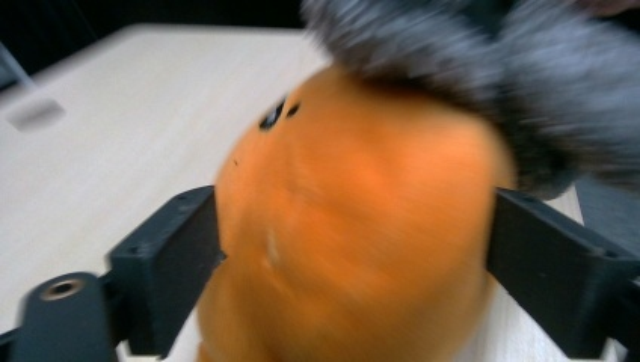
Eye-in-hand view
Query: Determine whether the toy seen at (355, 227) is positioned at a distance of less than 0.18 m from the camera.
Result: yes
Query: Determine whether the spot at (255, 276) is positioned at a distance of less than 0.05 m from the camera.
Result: no
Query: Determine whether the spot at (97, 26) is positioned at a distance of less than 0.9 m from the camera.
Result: no
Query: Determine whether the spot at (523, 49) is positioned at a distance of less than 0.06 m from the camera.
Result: no
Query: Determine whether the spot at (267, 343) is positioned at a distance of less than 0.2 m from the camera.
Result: yes
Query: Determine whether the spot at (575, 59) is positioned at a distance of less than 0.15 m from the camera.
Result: yes
